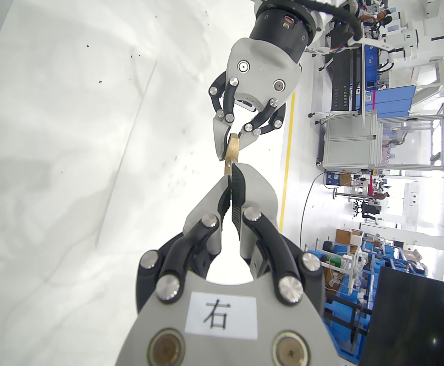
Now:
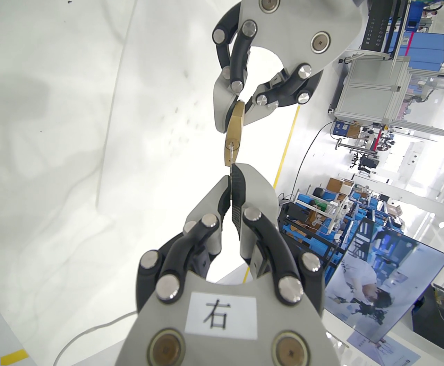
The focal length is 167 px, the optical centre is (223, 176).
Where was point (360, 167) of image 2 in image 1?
[364, 215]
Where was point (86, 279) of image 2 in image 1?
[74, 333]
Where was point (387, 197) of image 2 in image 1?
[402, 243]
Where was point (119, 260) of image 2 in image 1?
[111, 312]
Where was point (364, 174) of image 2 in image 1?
[370, 221]
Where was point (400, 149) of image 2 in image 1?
[398, 192]
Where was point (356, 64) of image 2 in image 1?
[331, 124]
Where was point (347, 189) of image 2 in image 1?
[357, 239]
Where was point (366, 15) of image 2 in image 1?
[329, 84]
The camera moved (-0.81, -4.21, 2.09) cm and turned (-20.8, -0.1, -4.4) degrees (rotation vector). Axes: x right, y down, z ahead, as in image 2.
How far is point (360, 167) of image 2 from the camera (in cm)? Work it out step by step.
In image 1: (364, 215)
Lens distortion: too large to triangulate
Depth by eye ≈ 567.9 cm
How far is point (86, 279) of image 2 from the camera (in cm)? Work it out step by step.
In image 1: (74, 333)
Lens distortion: too large to triangulate
Depth by eye ≈ 23.1 cm
